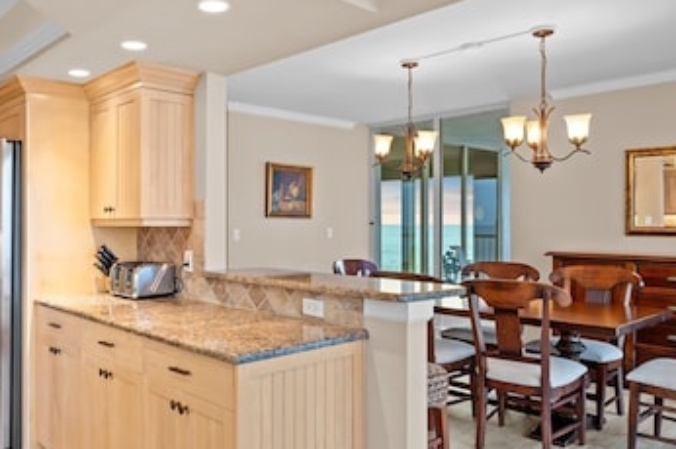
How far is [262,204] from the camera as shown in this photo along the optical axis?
6.32 meters

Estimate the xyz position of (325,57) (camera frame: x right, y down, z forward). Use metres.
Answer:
(-0.12, -1.21, 4.44)

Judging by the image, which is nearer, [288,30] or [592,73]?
[288,30]

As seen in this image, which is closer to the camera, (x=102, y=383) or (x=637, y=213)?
(x=102, y=383)

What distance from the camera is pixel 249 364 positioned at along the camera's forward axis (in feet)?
6.35

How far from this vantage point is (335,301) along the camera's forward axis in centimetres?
252

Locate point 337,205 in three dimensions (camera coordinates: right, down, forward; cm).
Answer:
(-5, -21, 714)

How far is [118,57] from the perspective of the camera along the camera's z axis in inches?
115

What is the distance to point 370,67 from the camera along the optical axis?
15.7ft

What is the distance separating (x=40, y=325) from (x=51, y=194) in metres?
0.77

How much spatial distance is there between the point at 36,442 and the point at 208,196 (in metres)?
1.71

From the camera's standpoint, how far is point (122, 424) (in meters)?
2.43

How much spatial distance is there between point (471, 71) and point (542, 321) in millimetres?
2267

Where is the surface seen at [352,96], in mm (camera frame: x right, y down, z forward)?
(104, -1216, 5855)

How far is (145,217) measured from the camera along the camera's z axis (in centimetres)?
312

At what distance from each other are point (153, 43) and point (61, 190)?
120 centimetres

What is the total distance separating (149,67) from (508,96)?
381 centimetres

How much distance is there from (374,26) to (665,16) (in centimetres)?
209

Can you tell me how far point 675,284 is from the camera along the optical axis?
5.05 metres

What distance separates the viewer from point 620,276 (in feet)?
14.3

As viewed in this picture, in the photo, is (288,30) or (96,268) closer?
(288,30)

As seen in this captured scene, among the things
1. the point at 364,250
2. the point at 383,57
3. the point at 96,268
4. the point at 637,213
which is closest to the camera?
the point at 96,268

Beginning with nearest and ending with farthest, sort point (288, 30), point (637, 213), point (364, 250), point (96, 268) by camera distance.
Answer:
point (288, 30) → point (96, 268) → point (637, 213) → point (364, 250)
